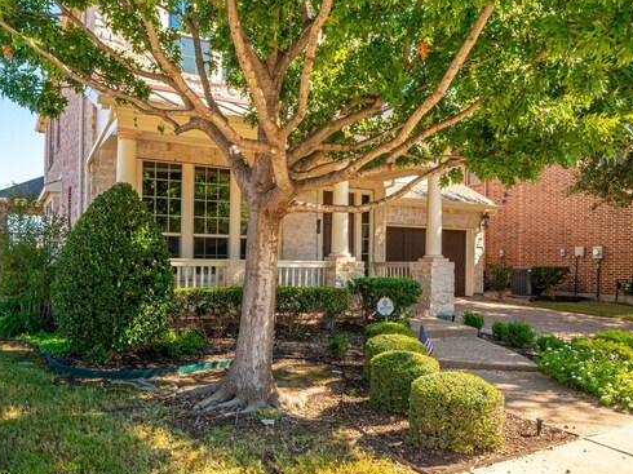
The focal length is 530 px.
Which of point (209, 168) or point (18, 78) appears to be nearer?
point (18, 78)

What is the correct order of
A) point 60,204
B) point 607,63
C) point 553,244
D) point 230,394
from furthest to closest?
point 553,244 → point 60,204 → point 230,394 → point 607,63

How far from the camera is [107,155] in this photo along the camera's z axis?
36.5 feet

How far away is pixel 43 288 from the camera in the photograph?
30.3 feet

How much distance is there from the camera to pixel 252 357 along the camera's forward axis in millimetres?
5401

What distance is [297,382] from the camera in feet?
20.9

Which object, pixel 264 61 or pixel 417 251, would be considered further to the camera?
pixel 417 251

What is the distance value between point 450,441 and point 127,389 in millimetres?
3649

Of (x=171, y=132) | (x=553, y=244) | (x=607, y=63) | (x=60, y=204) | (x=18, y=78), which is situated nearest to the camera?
(x=607, y=63)

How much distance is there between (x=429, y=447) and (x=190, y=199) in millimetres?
7972

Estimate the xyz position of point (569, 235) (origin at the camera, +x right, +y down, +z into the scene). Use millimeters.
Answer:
(9222, -49, 19299)

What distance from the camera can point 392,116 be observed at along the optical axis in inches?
293

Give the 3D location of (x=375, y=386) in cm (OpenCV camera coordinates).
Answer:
(61, 155, 547)

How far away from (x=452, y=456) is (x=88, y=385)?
165 inches

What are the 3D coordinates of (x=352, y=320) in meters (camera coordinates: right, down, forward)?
(0.73, 1.72, 10.86)

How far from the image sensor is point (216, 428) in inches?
187

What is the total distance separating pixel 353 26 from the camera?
4.72m

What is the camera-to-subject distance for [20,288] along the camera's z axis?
940 centimetres

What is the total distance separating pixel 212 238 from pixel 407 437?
7548 mm

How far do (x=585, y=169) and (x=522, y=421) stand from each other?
1033cm

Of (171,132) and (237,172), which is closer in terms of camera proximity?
(237,172)

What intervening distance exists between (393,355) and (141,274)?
3.32m

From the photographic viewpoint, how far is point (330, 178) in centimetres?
547
